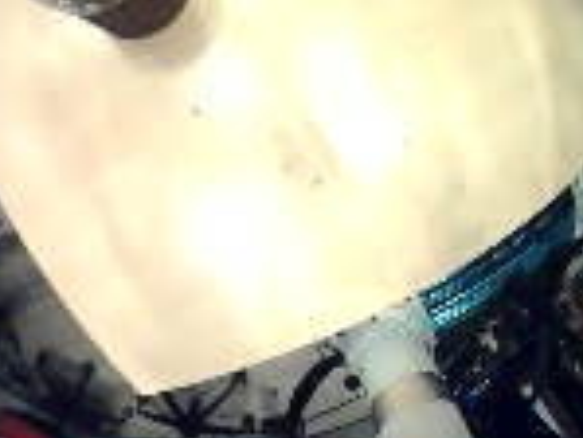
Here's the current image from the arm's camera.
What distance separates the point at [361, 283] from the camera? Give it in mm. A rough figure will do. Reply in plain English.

349 millimeters, roughly.

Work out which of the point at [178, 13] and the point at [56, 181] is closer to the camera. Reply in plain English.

The point at [178, 13] is closer to the camera.

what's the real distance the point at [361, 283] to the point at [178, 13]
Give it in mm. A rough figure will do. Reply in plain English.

Around 363 millimeters.

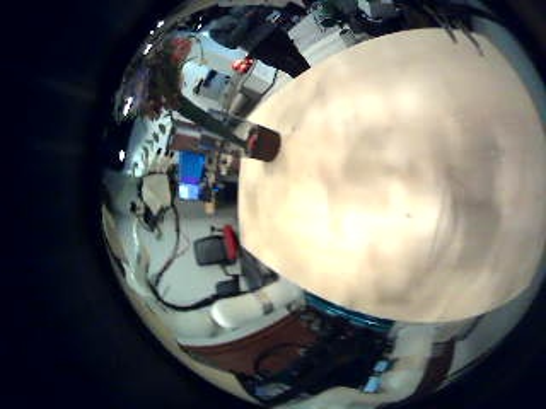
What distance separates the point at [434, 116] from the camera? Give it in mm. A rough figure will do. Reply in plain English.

176 millimeters, roughly.

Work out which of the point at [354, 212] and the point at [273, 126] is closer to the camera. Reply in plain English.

The point at [354, 212] is closer to the camera.

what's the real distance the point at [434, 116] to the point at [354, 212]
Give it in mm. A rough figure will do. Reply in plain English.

Around 245 millimeters.

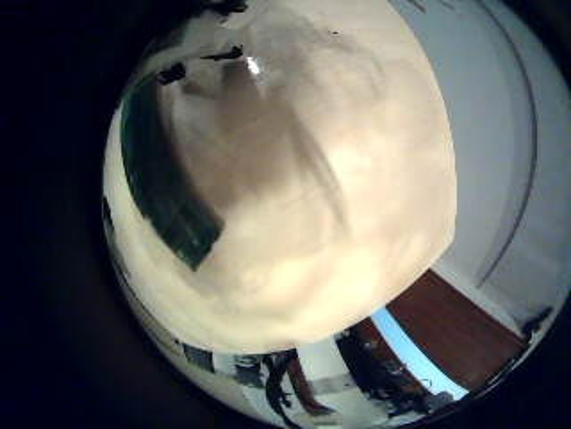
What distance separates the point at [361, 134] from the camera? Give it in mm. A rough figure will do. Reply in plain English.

85 millimeters, roughly.

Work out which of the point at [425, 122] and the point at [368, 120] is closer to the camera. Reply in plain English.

The point at [368, 120] is closer to the camera.

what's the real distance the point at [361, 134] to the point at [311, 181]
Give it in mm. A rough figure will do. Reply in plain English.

Around 45 millimeters.

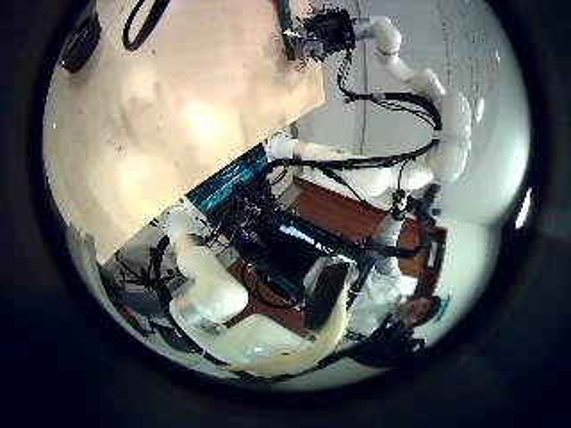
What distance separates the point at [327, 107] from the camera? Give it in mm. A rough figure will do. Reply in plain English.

1238 millimeters, roughly.

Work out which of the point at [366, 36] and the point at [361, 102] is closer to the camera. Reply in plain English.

The point at [366, 36] is closer to the camera.

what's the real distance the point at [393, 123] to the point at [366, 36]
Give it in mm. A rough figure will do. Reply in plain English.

Around 855 millimeters.

